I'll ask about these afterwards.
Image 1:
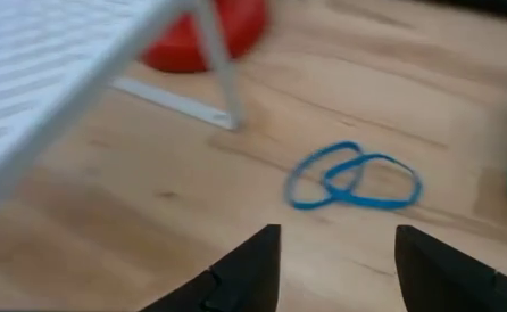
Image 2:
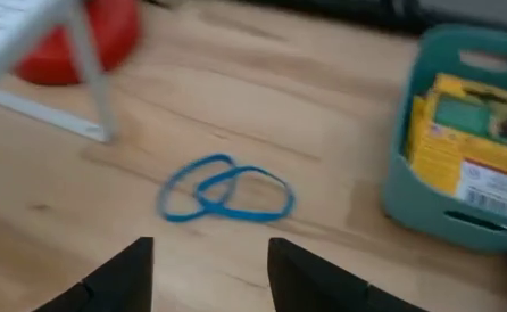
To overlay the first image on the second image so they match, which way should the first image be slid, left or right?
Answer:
left
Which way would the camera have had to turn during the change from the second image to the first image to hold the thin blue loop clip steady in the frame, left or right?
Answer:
right
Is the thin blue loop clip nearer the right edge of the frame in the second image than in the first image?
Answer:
no
